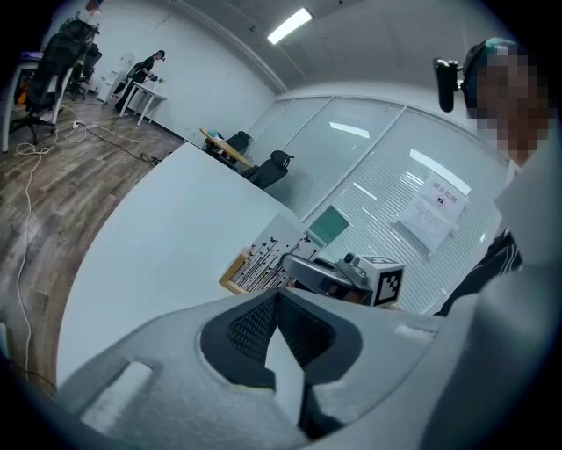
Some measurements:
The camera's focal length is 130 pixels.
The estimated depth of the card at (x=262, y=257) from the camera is 0.19 m.
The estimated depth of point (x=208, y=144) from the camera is 1.75 m.
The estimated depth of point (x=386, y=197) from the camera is 0.81 m.
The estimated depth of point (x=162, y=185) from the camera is 0.25 m.
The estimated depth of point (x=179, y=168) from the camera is 0.35 m.
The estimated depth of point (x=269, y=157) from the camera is 2.01 m.
